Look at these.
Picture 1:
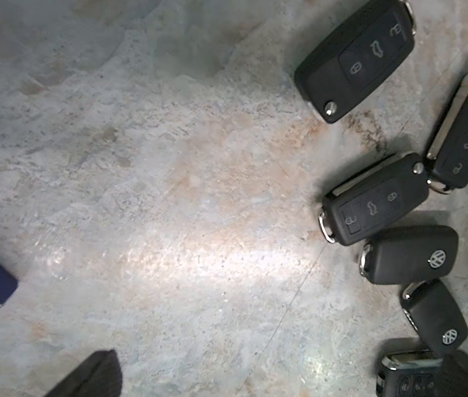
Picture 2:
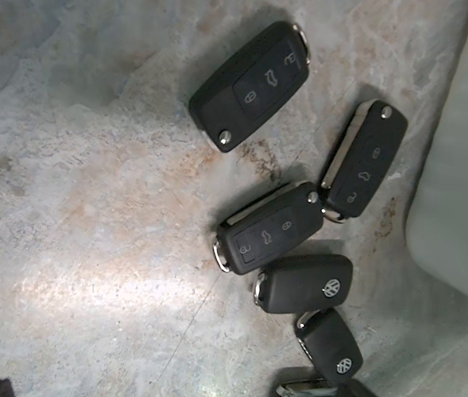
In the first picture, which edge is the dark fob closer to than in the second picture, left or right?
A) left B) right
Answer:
B)
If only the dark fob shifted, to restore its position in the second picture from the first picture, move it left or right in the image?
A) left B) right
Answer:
A)
